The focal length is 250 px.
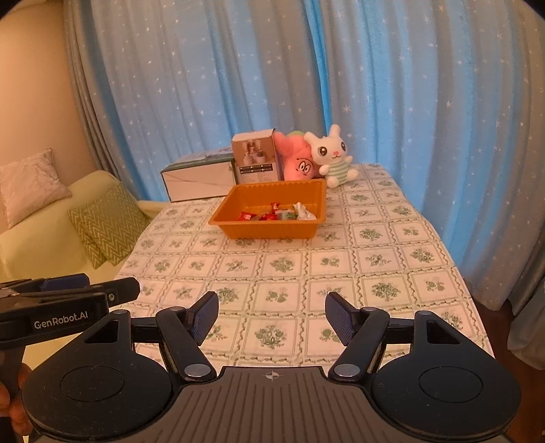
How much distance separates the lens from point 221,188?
84.9cm

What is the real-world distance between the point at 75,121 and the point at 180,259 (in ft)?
5.17

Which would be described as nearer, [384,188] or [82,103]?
[384,188]

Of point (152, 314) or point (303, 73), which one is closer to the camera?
point (152, 314)

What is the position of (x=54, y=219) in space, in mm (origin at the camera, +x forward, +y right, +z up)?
(1032, -1213, 89)

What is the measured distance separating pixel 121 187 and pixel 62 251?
54.9 centimetres

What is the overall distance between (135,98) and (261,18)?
0.87 m

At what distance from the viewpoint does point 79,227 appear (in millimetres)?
1156

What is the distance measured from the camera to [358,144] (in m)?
0.90

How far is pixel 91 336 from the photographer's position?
63 mm

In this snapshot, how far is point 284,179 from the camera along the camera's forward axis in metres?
0.85

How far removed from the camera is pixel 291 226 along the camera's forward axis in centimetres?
56.4

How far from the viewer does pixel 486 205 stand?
85.4 cm

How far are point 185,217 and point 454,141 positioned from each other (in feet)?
3.32

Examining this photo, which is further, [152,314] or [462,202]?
[462,202]

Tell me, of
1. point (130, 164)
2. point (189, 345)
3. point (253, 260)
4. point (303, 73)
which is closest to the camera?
point (189, 345)

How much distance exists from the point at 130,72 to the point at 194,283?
51.28 inches

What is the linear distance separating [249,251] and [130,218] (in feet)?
3.58

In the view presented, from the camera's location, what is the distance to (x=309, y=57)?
73.6 centimetres

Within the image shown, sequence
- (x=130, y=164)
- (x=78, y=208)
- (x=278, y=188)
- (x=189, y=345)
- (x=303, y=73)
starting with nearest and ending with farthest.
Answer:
1. (x=189, y=345)
2. (x=278, y=188)
3. (x=303, y=73)
4. (x=78, y=208)
5. (x=130, y=164)

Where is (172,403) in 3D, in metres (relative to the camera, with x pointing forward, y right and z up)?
(0.045, -0.022, -0.037)

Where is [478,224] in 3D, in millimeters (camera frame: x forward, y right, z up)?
(926, 992, 54)

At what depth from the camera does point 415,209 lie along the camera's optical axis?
0.61m
